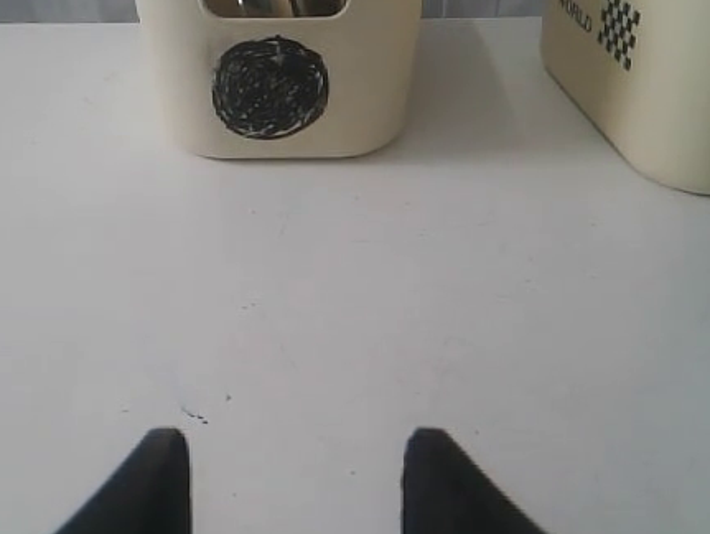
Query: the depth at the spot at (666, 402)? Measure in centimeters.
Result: 34.7cm
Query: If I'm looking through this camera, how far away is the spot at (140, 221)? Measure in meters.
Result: 0.443m
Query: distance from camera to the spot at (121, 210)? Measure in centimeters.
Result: 45.3cm
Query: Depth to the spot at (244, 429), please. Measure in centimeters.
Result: 32.3cm
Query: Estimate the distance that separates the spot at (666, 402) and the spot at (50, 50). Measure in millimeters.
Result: 519mm
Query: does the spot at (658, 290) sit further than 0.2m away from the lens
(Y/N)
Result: Y
